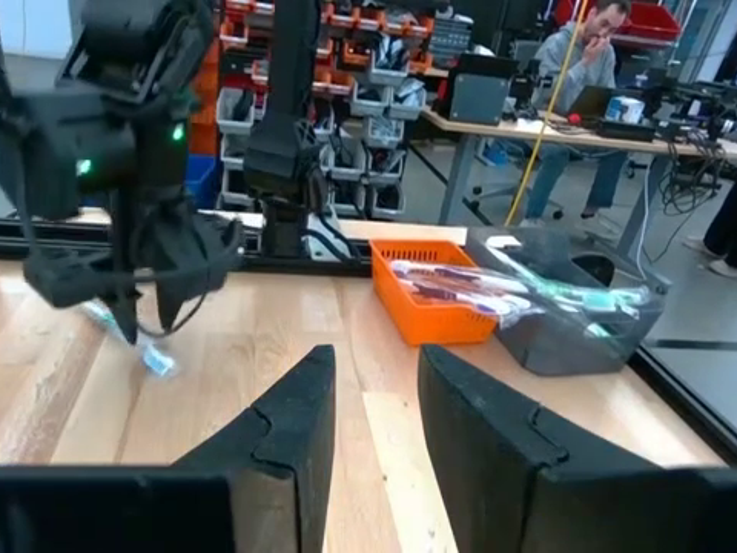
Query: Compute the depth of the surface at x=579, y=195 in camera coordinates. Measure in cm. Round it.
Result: 366 centimeters
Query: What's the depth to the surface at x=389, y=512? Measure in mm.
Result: 338 millimeters
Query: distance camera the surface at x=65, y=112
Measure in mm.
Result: 269 millimeters
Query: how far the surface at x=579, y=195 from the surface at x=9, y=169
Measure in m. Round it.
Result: 3.83 meters
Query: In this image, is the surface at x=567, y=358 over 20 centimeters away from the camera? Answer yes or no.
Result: yes
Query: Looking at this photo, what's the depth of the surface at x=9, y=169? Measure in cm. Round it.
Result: 27 centimeters
